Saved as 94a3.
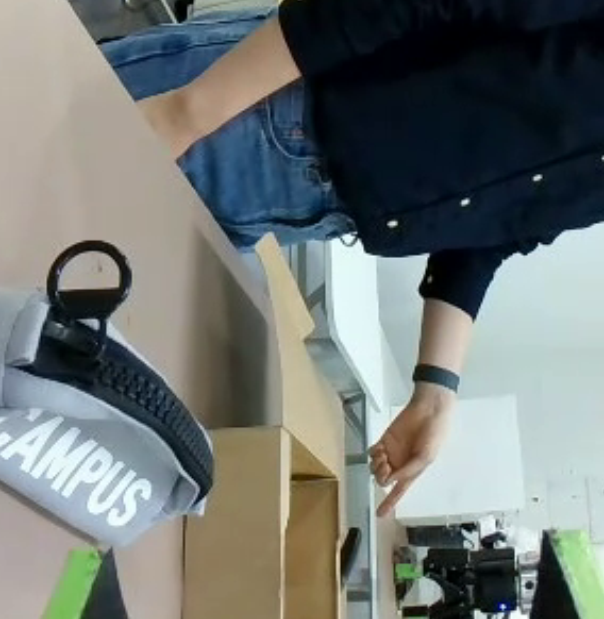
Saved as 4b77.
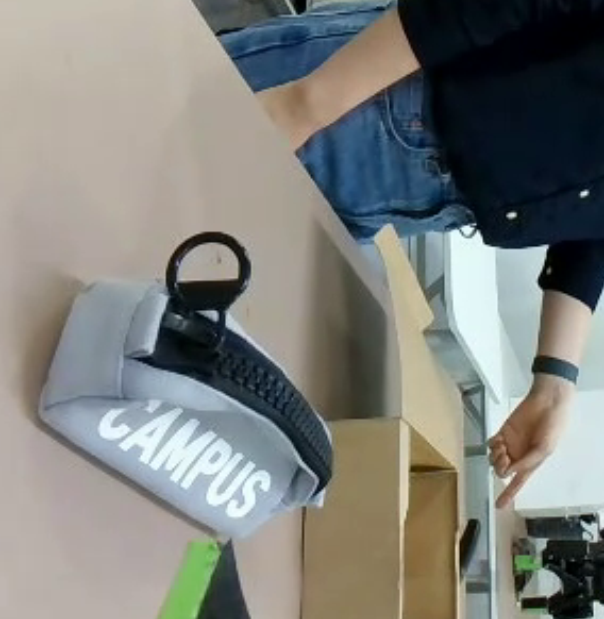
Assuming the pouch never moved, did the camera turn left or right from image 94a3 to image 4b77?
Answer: left
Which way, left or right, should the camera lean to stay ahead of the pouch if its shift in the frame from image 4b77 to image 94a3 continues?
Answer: left
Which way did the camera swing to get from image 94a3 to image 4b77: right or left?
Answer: left
